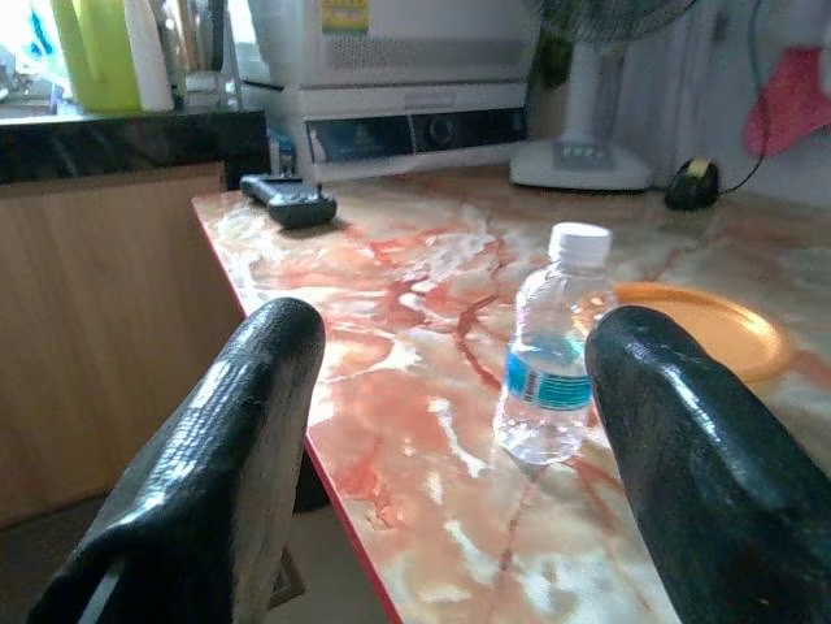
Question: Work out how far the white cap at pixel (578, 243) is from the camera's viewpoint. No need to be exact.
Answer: That's 25 cm.

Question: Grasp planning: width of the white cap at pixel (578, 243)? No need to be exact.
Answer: I'd estimate 3 cm.

